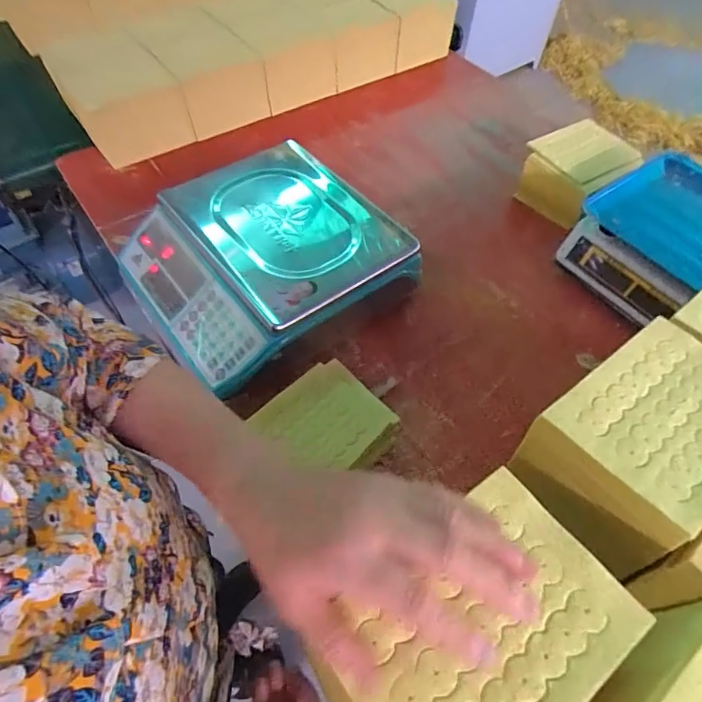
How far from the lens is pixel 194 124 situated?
84.9cm

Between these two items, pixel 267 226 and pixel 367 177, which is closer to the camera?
pixel 267 226

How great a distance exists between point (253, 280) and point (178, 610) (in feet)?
1.186

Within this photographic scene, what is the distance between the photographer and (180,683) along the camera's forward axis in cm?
28.5

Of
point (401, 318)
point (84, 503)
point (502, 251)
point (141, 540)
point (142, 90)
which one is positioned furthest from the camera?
point (142, 90)

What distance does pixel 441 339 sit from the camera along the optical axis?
652 mm

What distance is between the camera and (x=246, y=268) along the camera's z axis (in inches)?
22.48

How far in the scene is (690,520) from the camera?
306 millimetres

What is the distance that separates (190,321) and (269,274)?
116mm

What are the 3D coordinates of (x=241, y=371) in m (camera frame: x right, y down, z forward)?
(-0.126, 0.024, 0.550)

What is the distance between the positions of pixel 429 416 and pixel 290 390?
17.6 centimetres

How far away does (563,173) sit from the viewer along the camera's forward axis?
2.470 feet

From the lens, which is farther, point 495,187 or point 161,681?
point 495,187

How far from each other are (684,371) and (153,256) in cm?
60.7

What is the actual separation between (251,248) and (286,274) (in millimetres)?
57

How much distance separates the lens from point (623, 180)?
0.695 meters

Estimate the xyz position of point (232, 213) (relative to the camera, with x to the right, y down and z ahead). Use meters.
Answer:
(-0.152, -0.176, 0.609)

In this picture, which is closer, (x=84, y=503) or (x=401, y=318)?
(x=84, y=503)

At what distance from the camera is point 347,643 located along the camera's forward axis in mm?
240

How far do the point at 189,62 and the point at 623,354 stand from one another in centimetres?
103.6

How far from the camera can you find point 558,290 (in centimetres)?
70.0

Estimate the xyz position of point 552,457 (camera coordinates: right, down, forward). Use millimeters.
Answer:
(155, 81, 364)

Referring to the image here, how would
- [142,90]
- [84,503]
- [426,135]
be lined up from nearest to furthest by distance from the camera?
[84,503], [142,90], [426,135]
